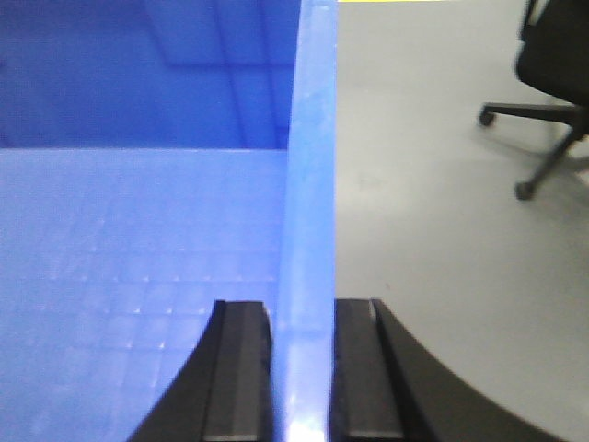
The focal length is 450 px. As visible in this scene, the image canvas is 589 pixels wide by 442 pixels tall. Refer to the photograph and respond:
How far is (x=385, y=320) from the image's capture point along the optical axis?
9.8cm

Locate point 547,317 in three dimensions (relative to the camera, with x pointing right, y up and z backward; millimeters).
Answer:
(658, -288, -1185)

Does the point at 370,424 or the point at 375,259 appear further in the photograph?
the point at 375,259

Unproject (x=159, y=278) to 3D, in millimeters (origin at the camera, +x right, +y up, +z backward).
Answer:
(-85, -45, -285)

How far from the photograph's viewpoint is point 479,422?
6.6 centimetres

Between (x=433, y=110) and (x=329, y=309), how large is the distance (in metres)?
1.673

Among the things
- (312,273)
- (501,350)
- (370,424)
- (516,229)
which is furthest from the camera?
(516,229)

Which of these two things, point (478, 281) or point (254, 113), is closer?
point (254, 113)

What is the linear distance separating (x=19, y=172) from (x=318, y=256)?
31.3 centimetres

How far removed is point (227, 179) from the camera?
32.3 centimetres

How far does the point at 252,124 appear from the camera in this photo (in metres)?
0.312

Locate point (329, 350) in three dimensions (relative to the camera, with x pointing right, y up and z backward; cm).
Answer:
(0.8, -3.2, -10.1)

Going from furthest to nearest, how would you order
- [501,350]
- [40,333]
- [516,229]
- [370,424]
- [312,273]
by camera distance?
[516,229] → [501,350] → [40,333] → [312,273] → [370,424]

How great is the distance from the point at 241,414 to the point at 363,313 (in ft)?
0.125

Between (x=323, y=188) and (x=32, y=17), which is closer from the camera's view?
(x=323, y=188)

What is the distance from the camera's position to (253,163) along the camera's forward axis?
1.080ft

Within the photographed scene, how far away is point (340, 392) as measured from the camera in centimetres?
8.5

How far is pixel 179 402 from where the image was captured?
7.6 centimetres

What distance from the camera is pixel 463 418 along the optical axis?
0.220 feet

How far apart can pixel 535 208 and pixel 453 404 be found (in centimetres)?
155.9

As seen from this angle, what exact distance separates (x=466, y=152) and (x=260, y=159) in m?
1.306

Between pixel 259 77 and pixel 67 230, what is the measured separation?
172mm

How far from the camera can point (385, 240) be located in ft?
4.695
